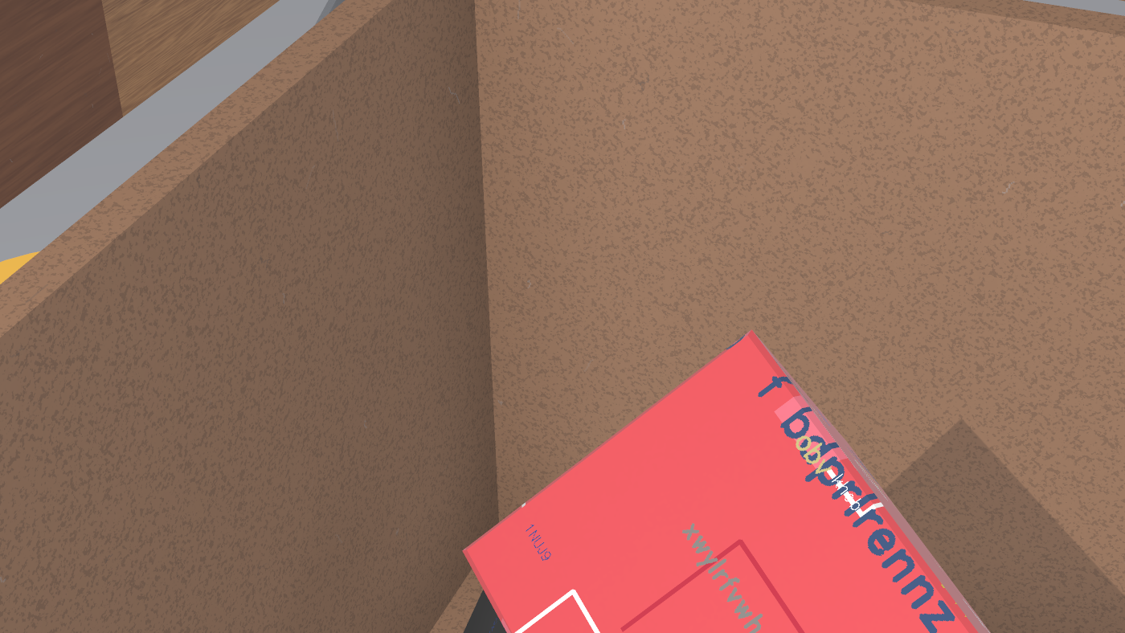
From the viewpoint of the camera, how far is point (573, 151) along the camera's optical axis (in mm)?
378

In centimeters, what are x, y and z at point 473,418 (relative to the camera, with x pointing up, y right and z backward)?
(-2.5, -2.2, -42.0)

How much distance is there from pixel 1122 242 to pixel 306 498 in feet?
0.56

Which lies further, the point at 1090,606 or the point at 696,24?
the point at 1090,606

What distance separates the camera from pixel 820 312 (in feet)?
1.23

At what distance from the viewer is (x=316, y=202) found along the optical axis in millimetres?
321

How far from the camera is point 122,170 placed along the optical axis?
2.018 feet

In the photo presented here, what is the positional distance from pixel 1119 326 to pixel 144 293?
0.638ft

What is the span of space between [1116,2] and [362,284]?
1.563 feet

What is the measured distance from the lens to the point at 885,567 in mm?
191

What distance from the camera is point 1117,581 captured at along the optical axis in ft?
1.26

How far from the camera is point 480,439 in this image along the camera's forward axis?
42.7cm

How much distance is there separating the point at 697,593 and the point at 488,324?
8.66 inches

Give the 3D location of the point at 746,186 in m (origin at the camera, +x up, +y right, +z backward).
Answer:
(0.028, 0.039, -0.365)

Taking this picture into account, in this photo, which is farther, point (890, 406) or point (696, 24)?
point (890, 406)

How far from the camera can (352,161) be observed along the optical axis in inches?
13.01

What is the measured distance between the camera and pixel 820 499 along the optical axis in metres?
0.20

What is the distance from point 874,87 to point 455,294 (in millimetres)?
108

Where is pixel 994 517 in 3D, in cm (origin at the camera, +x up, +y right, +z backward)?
(-4.5, 9.7, -38.7)

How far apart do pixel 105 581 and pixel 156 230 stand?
2.31 inches

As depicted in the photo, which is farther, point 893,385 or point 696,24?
point 893,385
